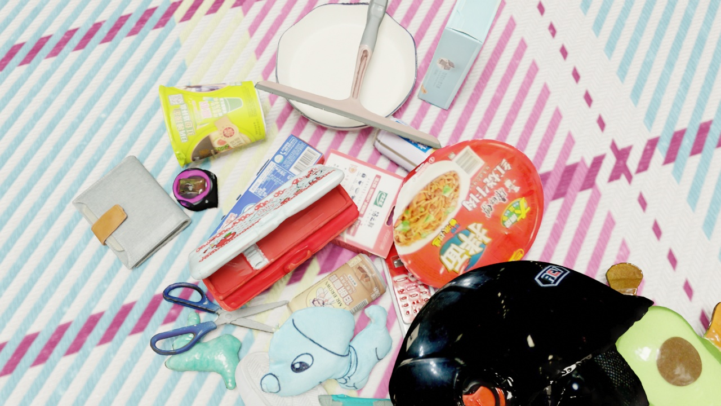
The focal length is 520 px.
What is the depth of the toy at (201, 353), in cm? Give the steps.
Edge pixels: (173, 339), (239, 361)
Actual size: about 8.5 cm
Apparent size = sqrt((239 - 173)^2 + (361 - 339)^2) = 70 px
Depth = focal length * actual size / apparent size = 520 * 8.5 / 70 = 63.1 cm
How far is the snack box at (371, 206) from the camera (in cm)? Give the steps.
Edge pixels: (330, 149), (386, 257)
Actual size: about 15.9 cm
Apparent size = sqrt((386 - 330)^2 + (257 - 149)^2) = 122 px
Depth = focal length * actual size / apparent size = 520 * 15.9 / 122 = 67.8 cm
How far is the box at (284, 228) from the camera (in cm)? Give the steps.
Edge pixels: (194, 279), (343, 173)
Actual size: about 20.8 cm
Apparent size = sqrt((343 - 194)^2 + (279 - 173)^2) = 183 px
Depth = focal length * actual size / apparent size = 520 * 20.8 / 183 = 59.1 cm
